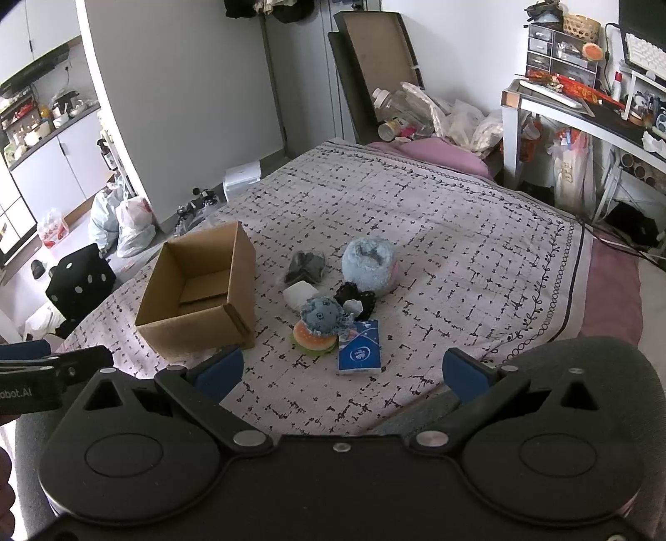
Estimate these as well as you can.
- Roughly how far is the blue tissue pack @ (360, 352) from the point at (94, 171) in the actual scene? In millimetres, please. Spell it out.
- two thousand six hundred twenty-nine millimetres
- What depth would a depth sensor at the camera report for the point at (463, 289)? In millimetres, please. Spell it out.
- four hundred forty-three millimetres
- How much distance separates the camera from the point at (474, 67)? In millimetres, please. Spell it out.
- eight hundred fifty-four millimetres
